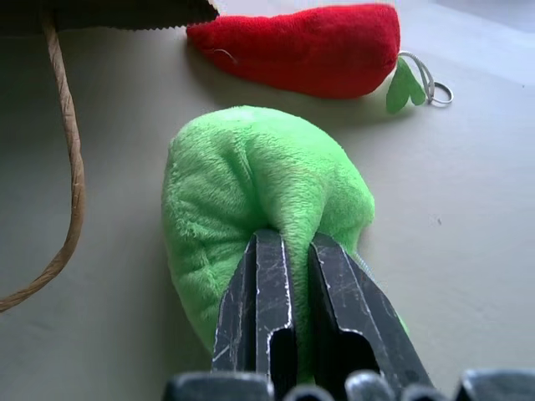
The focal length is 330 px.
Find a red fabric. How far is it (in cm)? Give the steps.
Location: (335, 52)
Edges: (209, 59), (399, 48)
Apparent size = sqrt((399 - 209)**2 + (59 - 48)**2) = 190 px
Real size ~ 10.1 cm
Distance from the camera = focal length * real size / apparent size = 330 * 10.1 / 190 = 17.5 cm
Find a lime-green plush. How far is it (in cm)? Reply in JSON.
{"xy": [249, 169], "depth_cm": 10.1}
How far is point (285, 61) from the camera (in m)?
0.171
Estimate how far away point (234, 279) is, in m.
0.071
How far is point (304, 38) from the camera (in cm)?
16.4
